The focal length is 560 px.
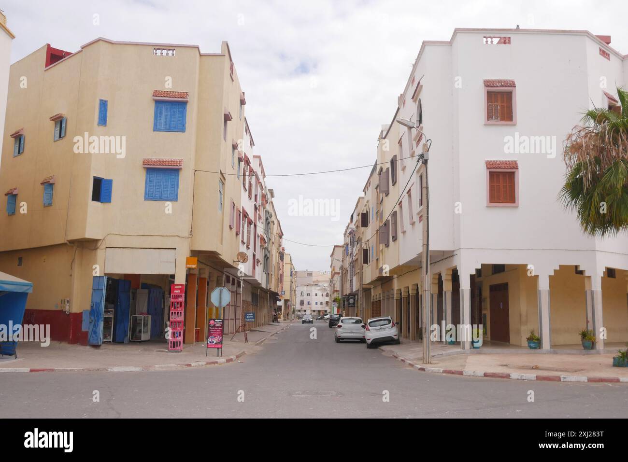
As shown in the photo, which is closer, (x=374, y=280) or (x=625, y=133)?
(x=625, y=133)

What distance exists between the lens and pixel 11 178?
28359 mm

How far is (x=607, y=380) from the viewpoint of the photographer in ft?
46.8

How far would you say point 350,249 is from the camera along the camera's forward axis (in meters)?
71.4

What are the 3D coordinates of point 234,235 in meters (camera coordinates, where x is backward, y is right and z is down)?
(-30.77, -4.41, 0.27)

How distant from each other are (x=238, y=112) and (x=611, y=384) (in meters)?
23.1

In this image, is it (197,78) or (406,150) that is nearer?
(197,78)

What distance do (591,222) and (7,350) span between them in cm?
1871

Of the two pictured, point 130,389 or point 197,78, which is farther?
point 197,78

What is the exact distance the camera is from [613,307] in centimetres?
2595

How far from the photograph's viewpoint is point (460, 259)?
73.0 ft

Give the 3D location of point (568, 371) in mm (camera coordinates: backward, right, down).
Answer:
(-15727, 7187, 3979)

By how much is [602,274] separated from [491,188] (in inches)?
218

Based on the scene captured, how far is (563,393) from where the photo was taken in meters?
12.0

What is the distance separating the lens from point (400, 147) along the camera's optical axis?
104 feet

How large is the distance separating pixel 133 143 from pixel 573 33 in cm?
1899

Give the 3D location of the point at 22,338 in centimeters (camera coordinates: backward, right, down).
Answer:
(-2558, -1335, 492)

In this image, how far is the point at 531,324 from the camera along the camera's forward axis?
2383cm

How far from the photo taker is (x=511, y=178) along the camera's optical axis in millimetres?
22781

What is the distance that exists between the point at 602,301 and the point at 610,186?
36.0 ft

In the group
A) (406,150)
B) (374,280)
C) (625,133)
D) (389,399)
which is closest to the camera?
(389,399)

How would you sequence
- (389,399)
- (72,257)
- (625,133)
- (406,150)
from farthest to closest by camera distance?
(406,150)
(72,257)
(625,133)
(389,399)

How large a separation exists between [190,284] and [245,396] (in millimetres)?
15358
